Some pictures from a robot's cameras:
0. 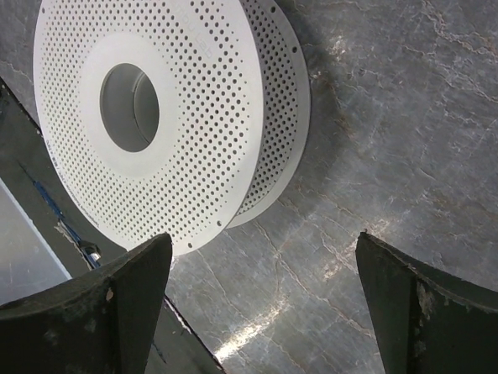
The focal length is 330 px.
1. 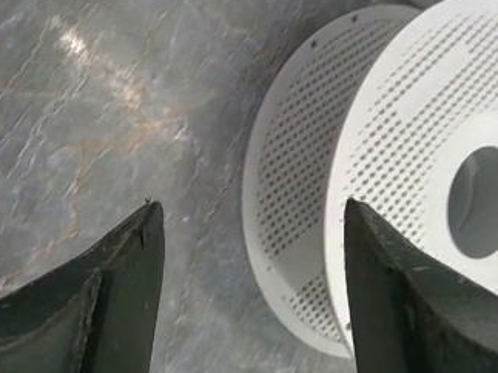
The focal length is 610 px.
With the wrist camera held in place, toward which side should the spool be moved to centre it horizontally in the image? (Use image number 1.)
left

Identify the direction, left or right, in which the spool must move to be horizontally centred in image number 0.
right

